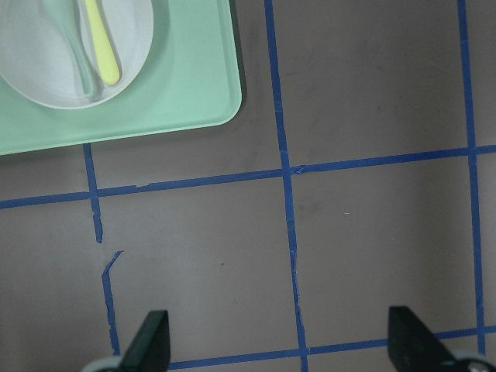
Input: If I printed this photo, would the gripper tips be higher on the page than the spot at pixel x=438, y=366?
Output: Yes
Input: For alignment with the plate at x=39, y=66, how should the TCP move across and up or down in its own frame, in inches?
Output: Left by 10.5 in, up by 6.8 in
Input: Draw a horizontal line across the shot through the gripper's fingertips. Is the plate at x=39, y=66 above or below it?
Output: Above
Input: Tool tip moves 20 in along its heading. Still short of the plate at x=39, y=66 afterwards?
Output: No
